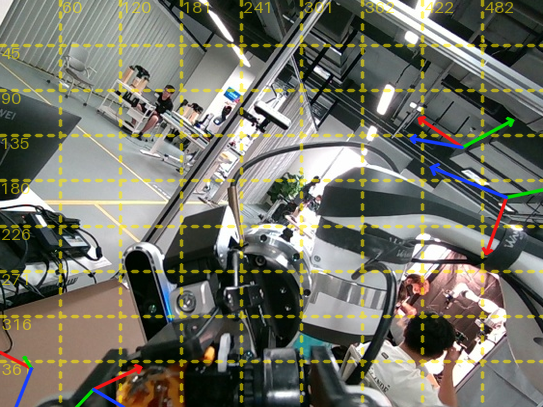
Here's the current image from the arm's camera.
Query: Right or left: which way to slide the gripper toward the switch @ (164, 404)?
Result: left
